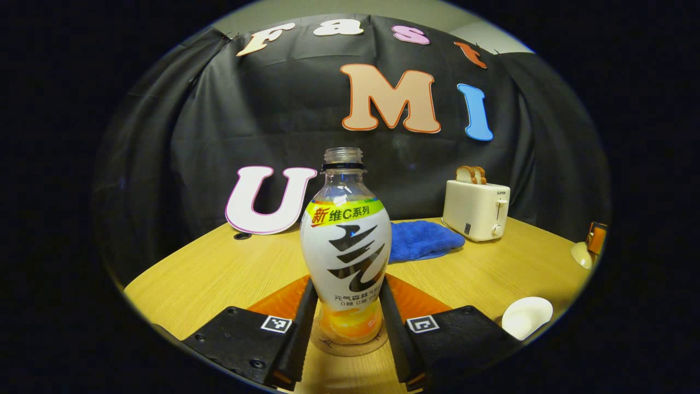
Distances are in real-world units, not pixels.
Question: how far point 354,248 from point 225,300
Answer: approximately 10.1 inches

Question: Estimate depth: point 246,172.
Answer: approximately 22.9 inches

Question: What distance is point 225,300 from the camera at?
Answer: approximately 6.8 inches

Question: Point 317,286 vs point 242,131: is the first one nearer the camera? Write 1 for yes and 0 for no.
Answer: 1

Question: Point 283,237 closer than point 444,309? Write 1 for yes and 0 for no.
Answer: 0

Question: how far point 317,286 from point 242,131
Answer: approximately 28.0 inches

